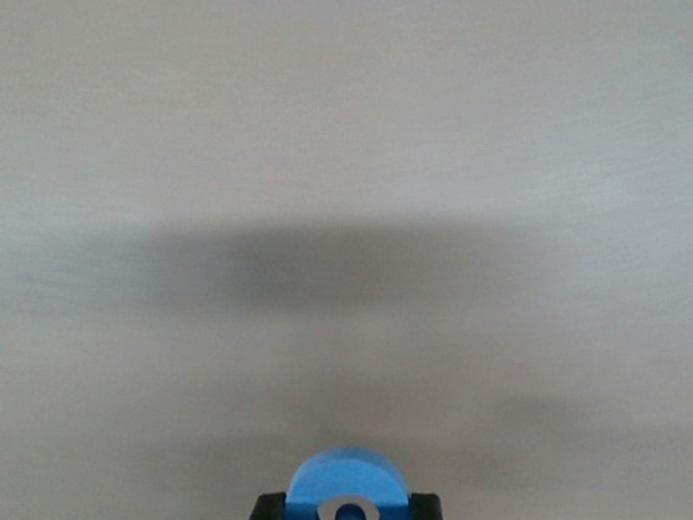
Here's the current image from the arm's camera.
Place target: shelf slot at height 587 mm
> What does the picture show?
A plain, slightly shiny grey surface with blurry dark reflections or shadows, and a rounded blue part flanked by black pieces at the bottom edge.
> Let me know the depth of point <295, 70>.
Approximately 20.6 centimeters
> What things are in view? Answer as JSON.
["grey surface", "rounded blue part", "black pieces"]
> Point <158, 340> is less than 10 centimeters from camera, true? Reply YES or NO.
NO
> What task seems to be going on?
Unclear; no task is evident.
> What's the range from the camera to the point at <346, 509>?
Approximately 15.4 centimeters
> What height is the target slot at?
The target slot is at a height of 587 mm.
